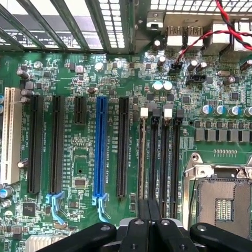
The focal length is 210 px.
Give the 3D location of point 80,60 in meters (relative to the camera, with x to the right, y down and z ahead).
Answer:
(-0.044, -0.063, 0.200)

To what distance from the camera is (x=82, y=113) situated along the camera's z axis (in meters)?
0.194

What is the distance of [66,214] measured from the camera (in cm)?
19.5

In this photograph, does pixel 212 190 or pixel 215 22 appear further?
pixel 212 190

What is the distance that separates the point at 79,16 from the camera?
202 mm

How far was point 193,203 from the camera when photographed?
18.9cm

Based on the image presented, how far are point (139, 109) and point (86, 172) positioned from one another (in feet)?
0.255

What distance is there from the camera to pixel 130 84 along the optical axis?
0.198 meters

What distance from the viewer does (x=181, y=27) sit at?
180mm

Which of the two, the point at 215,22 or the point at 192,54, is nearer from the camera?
the point at 215,22

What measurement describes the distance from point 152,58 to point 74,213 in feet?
0.540

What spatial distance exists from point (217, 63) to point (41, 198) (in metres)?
0.211

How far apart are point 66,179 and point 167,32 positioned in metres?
0.164

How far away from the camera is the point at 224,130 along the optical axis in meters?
0.186

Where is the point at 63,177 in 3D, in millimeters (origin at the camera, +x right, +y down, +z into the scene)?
(-59, 48, 196)

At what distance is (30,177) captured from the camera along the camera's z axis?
0.189 metres
